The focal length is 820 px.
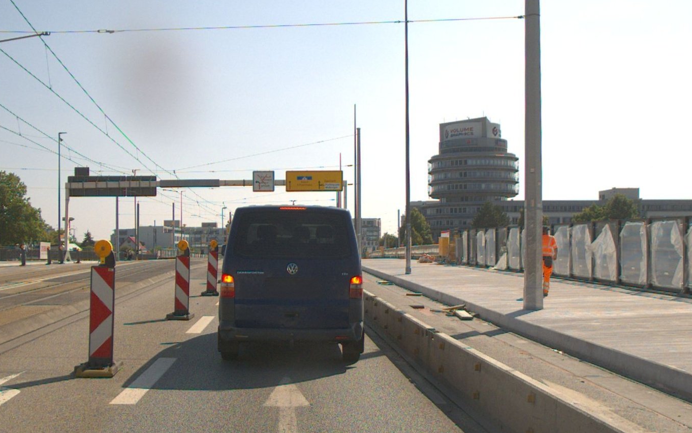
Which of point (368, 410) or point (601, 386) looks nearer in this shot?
point (368, 410)

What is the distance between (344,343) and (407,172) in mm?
25450

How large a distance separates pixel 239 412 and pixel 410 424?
1543mm

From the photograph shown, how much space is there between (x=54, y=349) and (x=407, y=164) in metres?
25.4

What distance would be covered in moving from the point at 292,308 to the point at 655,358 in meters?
4.47

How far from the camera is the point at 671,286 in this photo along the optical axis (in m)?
21.2

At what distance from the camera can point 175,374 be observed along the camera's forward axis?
371 inches

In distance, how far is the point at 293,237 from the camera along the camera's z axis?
9.99 metres

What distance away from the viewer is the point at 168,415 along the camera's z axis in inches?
285

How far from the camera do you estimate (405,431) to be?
6782 millimetres

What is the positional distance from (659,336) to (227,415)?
7634mm

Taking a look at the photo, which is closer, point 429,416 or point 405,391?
point 429,416

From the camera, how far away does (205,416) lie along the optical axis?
719 cm

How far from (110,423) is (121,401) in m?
0.93

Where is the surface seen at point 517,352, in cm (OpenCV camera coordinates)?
(249, 189, 1206)

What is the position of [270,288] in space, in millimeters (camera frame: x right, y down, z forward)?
(-920, 824, 9883)

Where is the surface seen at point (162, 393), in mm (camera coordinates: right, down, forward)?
(-1868, 1713, 8227)

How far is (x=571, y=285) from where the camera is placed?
78.9ft

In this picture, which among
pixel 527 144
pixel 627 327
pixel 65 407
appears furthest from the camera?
pixel 527 144

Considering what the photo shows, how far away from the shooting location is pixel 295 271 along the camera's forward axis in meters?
9.91

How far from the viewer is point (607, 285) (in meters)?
23.5

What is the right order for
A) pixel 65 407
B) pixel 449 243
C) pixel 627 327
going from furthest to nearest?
pixel 449 243 > pixel 627 327 > pixel 65 407

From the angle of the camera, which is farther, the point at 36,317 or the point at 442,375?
the point at 36,317
